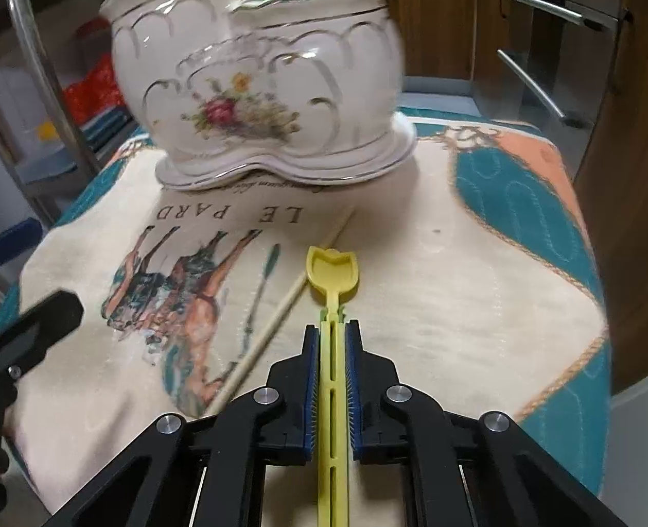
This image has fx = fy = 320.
[INFO] distance from camera to the surface at [373, 23]: 0.113 metres
[INFO] the printed cloth at pixel [436, 276] distance from viewpoint: 0.142 metres
[INFO] pixel of the single wooden chopstick: [276, 317]
[INFO] the surface at [93, 228] or the surface at [480, 228] nearer camera: the surface at [480, 228]
